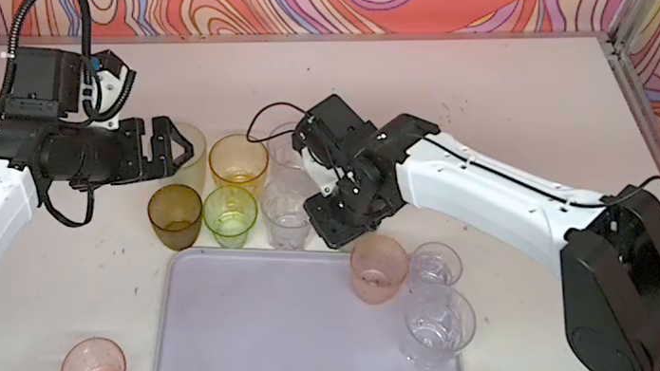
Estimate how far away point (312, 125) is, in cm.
75.9
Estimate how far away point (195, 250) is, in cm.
96.5
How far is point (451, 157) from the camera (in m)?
0.624
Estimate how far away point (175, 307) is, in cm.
91.6
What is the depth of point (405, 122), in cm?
69.1
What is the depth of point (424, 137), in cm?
66.0
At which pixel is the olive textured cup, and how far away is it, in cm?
(176, 210), 97.5 cm
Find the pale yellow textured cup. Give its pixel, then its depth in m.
(193, 173), 0.945 m
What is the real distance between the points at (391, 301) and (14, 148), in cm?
55.3
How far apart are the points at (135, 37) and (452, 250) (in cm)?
67.6
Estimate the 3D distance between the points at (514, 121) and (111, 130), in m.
0.682
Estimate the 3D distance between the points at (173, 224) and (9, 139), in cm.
43.6
